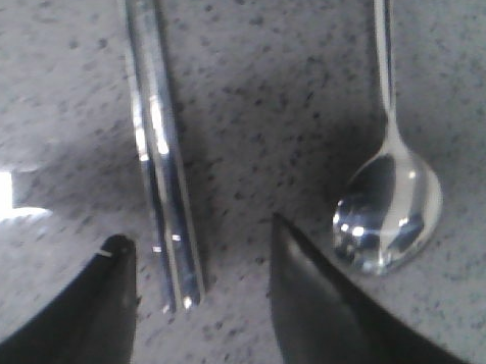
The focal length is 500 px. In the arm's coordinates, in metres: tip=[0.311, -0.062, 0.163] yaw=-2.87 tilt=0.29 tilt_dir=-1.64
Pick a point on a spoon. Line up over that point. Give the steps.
Spoon: pixel (387, 214)
Spot straight below the gripper: (193, 217)
Offset right in the picture ~ 0.065 m
Offset up in the picture ~ -0.001 m
Picture right, in the arm's axes = (cos(yaw), sin(yaw)) = (cos(-2.87), sin(-2.87)) = (-0.963, -0.268)
Picture up, in the arm's axes = (-sin(yaw), cos(yaw)) = (0.268, -0.963)
Move = offset right * picture right + offset up * picture up = 0.065 * (-0.963, -0.268) + (-0.001) * (0.268, -0.963) = (-0.063, -0.016) m
New position = tip + move = (0.311, -0.062) + (-0.063, -0.016) = (0.248, -0.078) m
Distance to move = sqrt((-0.063)**2 + (-0.016)**2) = 0.065 m
Lined up before moving (within 0.02 m)? 0.065 >= 0.02, so no
